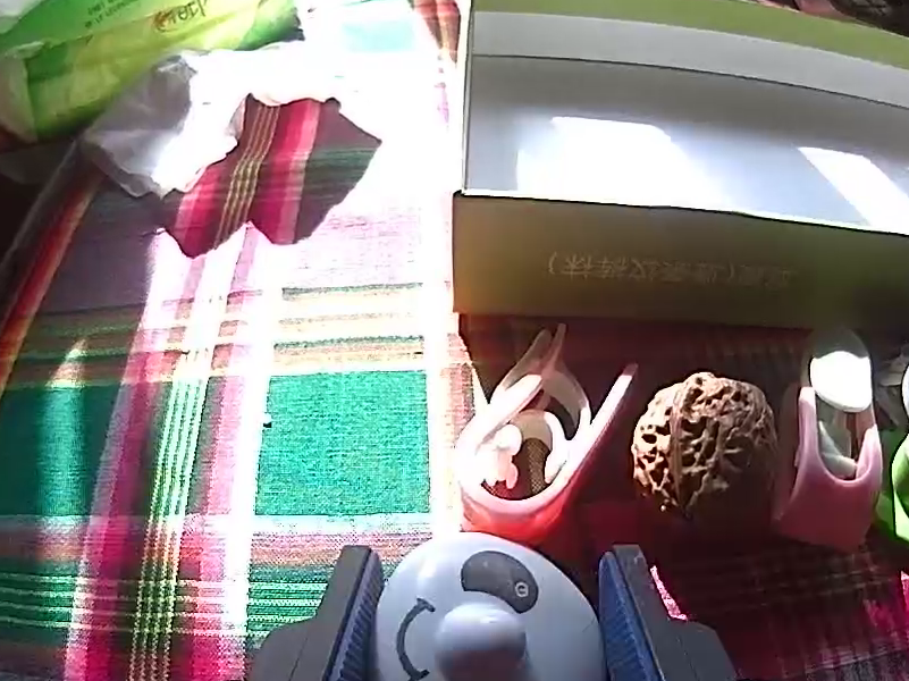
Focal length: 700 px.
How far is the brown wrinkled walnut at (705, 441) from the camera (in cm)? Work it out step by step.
Actual span ≈ 2.8 cm
Opposite edges: (693, 524), (715, 374)
Apparent span = √((715 - 693)² + (524 - 374)²) = 152 px
Distance from the camera = focal length · actual span / apparent span = 700 · 2.8 / 152 = 12.9 cm
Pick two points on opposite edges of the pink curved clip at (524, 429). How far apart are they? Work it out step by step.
Actual span ≈ 2.3 cm
Opposite edges: (484, 408), (587, 464)
Apparent span = √((587 - 484)² + (464 - 408)²) = 117 px
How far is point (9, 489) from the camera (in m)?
0.135
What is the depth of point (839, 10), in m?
0.294
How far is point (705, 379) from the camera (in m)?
0.130
